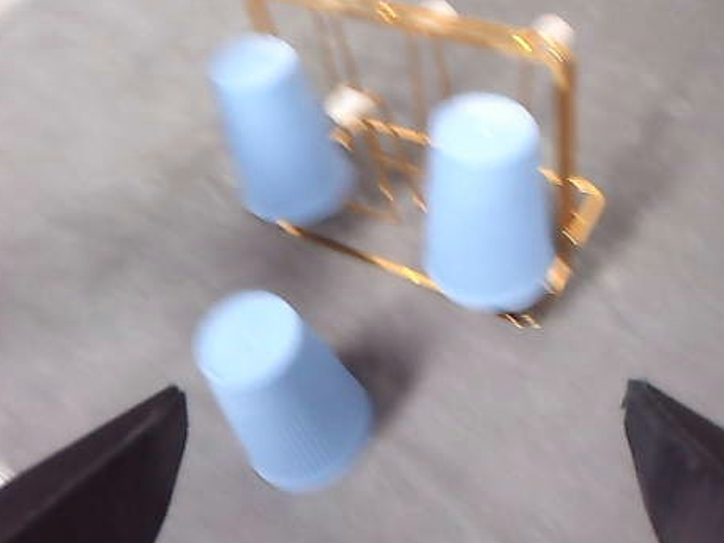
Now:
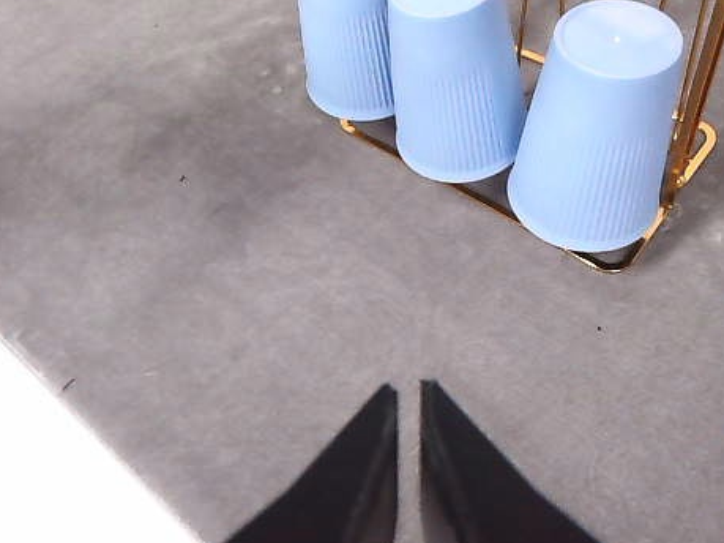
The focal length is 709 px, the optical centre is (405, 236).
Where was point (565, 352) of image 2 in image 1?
[494, 400]
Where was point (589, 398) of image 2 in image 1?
[518, 438]
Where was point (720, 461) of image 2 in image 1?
[634, 477]
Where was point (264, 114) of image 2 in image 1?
[209, 224]
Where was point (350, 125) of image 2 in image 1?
[288, 224]
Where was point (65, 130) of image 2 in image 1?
[27, 262]
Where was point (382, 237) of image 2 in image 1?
[325, 320]
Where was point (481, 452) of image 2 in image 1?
on the gripper
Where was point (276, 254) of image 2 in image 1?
hidden
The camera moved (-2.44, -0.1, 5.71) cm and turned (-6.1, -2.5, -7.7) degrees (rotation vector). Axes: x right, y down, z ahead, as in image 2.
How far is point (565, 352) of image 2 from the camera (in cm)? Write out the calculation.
Same point in image 1: (494, 400)
Lens distortion: small
Without the rotation = (494, 400) rotated by (6.1, 2.5, 7.7) degrees = (506, 335)
Shift in x = 506 - 565 = -59 px
Pixels from centre = 506 - 405 = 101 px
Depth = (focal length * move right - pixels from centre * move ahead) / shift = (709 * (-2.44) - 101 * 5.71) / (-59) = (-1729.96 - 576.71) / (-59) = -2306.67 / (-59) = 39.1 cm
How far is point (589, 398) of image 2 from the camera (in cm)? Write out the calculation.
Same point in image 1: (518, 438)
Lens distortion: small
Without the rotation = (518, 438) rotated by (6.1, 2.5, 7.7) degrees = (524, 375)
Shift in x = 524 - 589 = -65 px
Pixels from centre = 524 - 405 = 119 px
Depth = (focal length * move right - pixels from centre * move ahead) / shift = (709 * (-2.44) - 119 * 5.71) / (-65) = (-1729.96 - 679.49) / (-65) = -2409.45 / (-65) = 37.1 cm
